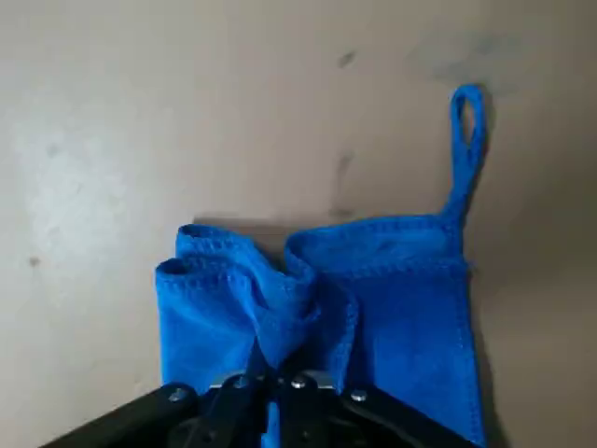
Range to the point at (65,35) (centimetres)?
~12.8 centimetres
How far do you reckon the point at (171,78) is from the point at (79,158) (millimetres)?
~52 millimetres
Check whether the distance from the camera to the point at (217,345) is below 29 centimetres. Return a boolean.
true
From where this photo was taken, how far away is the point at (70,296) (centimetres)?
~17.1 centimetres
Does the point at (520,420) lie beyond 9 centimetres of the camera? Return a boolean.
true
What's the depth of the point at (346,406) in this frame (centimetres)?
~10.3 centimetres
